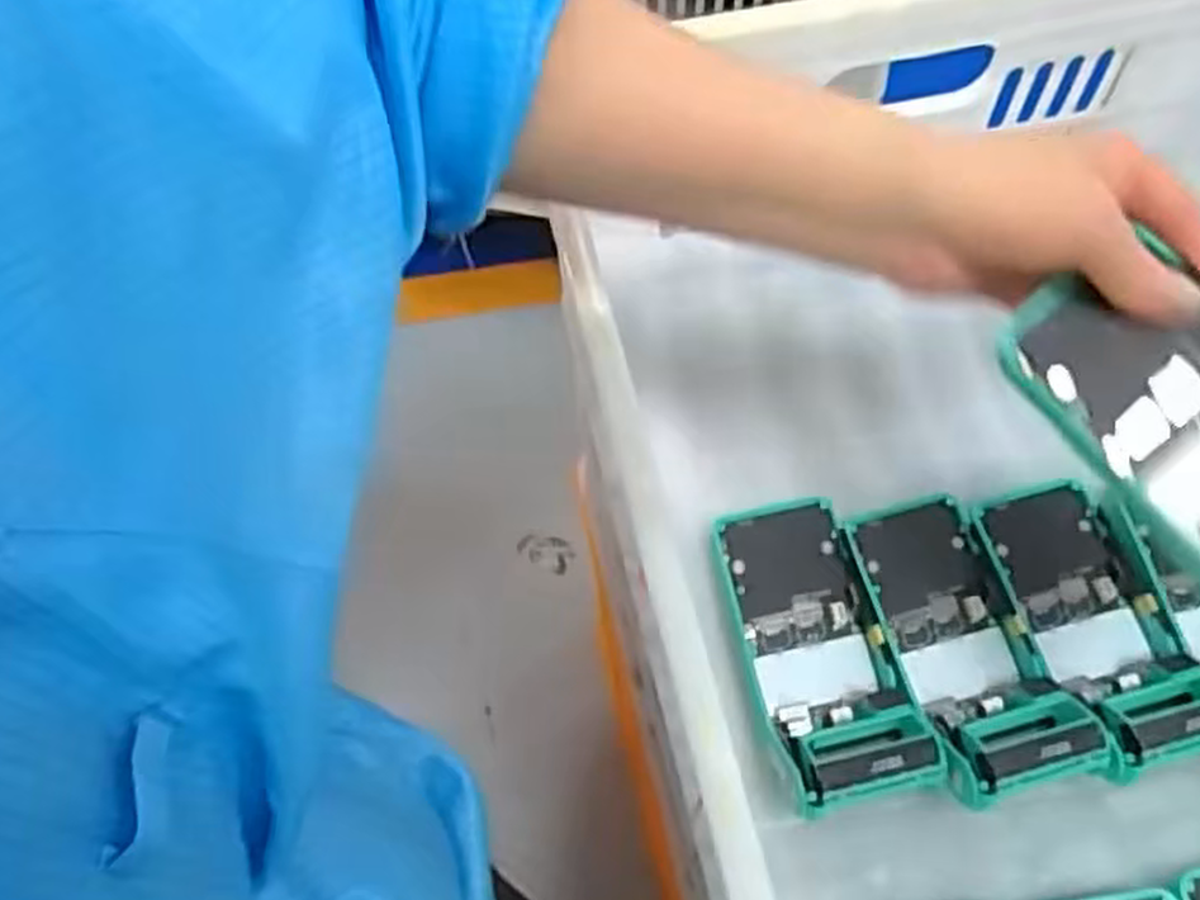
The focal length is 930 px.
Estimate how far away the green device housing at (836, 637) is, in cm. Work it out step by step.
Edges: (767, 510), (874, 792)
Physical span ≈ 15.9 cm
Apparent span = √((874 − 767)² + (792 − 510)²) = 302 px
Depth = focal length × physical span ÷ apparent span = 930 × 15.9 ÷ 302 = 49.0 cm
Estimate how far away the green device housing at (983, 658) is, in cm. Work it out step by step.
Edges: (906, 508), (1041, 779)
Physical span ≈ 16.0 cm
Apparent span = √((1041 − 906)² + (779 − 508)²) = 303 px
Depth = focal length × physical span ÷ apparent span = 930 × 16.0 ÷ 303 = 49.1 cm
